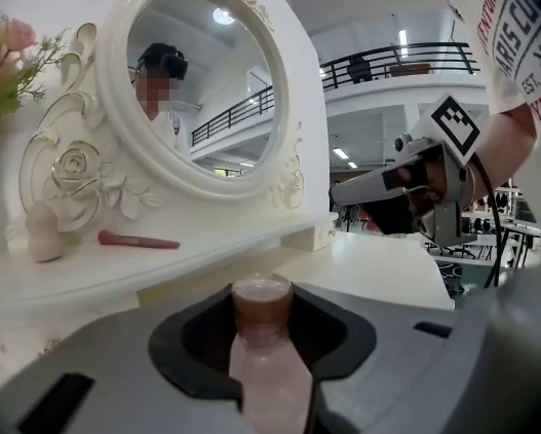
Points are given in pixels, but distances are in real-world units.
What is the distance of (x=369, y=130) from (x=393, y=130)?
0.60m

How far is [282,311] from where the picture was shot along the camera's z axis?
81 mm

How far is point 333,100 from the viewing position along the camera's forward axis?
8.170 ft

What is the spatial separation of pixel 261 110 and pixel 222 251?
4109 mm

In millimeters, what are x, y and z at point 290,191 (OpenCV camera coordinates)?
(62, -80, 487)

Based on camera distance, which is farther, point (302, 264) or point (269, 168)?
point (269, 168)

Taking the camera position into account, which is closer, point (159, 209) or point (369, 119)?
point (159, 209)

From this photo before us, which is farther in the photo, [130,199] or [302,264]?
[302,264]

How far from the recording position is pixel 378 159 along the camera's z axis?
502.6cm

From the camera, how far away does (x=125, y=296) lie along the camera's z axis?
3.49 inches

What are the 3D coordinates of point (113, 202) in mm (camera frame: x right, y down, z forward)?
(-209, -17, 148)

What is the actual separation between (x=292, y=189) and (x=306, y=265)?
0.25 meters

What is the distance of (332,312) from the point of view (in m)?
0.06

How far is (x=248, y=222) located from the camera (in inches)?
14.26

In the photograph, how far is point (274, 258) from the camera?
15.00 inches

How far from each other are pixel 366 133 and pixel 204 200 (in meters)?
4.66

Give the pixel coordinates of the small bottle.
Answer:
(263,358)

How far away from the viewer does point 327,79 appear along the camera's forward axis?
8.951ft
